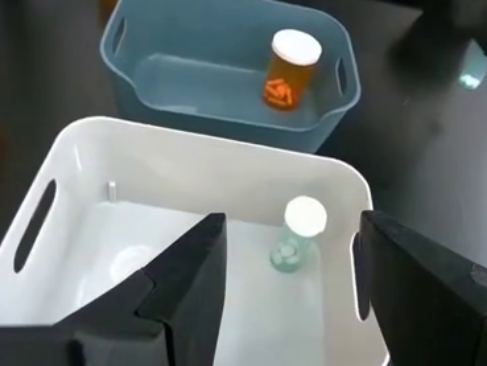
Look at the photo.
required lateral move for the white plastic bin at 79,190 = Left.
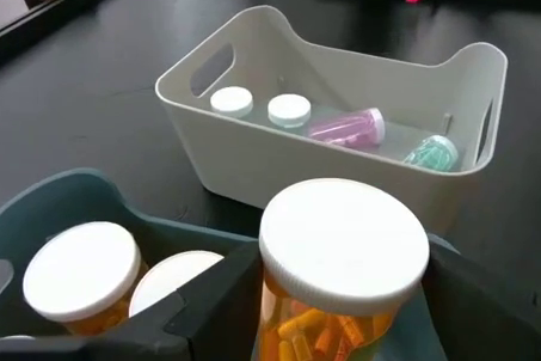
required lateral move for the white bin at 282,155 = Left.
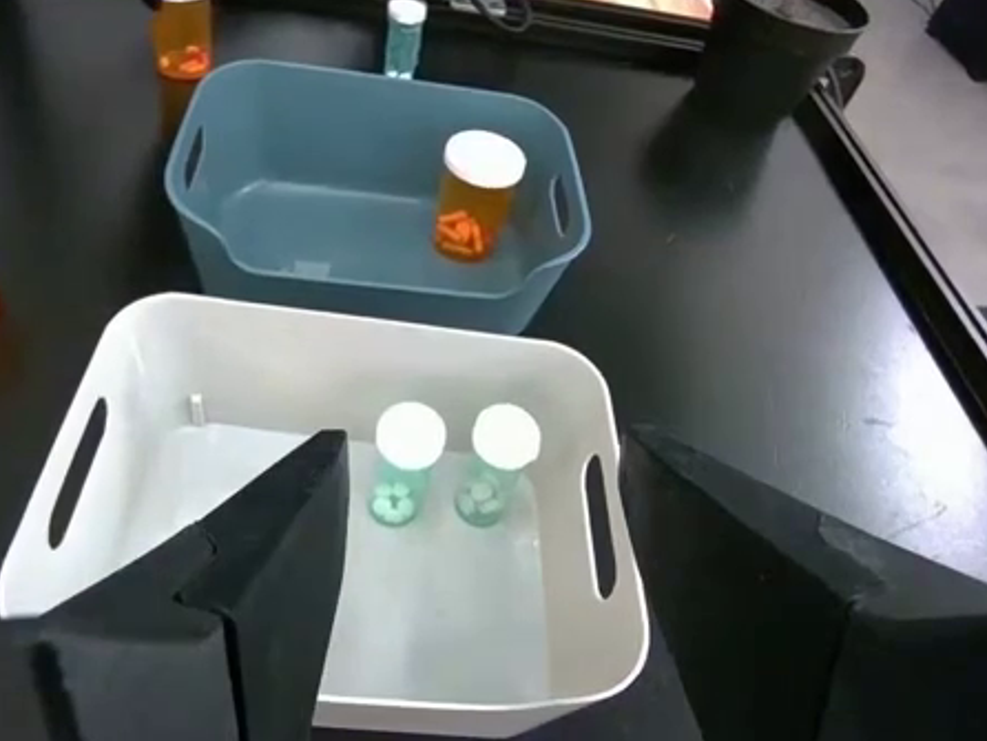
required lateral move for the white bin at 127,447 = Left.
